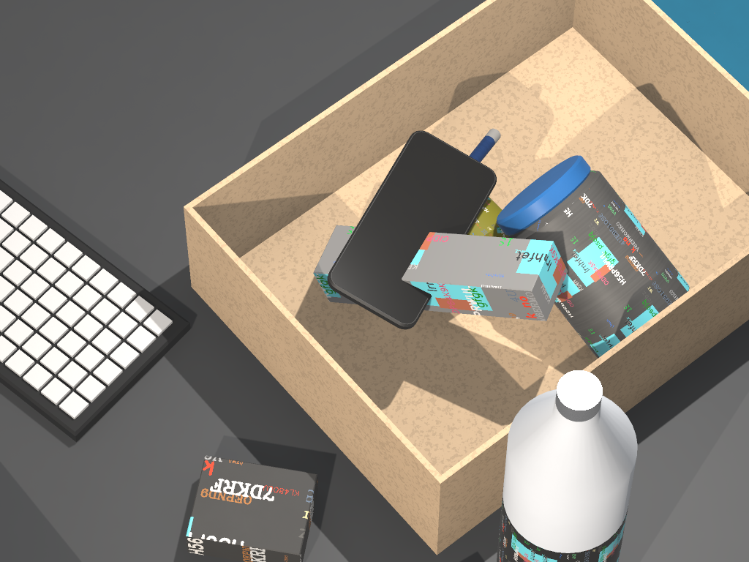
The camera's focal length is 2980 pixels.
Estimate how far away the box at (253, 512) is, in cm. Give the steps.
Actual size ~ 8.8 cm
Endpoints: (194, 503), (310, 522)
Apparent size = sqrt((310 - 194)**2 + (522 - 503)**2) = 118 px
Distance = focal length * actual size / apparent size = 2980 * 8.8 / 118 = 222.2 cm
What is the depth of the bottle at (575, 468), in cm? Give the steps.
Actual size ~ 8.6 cm
Endpoints: (505, 462), (632, 474)
Apparent size = sqrt((632 - 505)**2 + (474 - 462)**2) = 128 px
Distance = focal length * actual size / apparent size = 2980 * 8.6 / 128 = 200.2 cm
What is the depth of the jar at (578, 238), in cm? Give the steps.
Actual size ~ 14.0 cm
Endpoints: (533, 181), (644, 323)
Apparent size = sqrt((644 - 533)**2 + (323 - 181)**2) = 180 px
Distance = focal length * actual size / apparent size = 2980 * 14.0 / 180 = 231.8 cm
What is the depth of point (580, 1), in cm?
242.9
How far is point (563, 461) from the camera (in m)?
1.976
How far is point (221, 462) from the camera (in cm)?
223.4
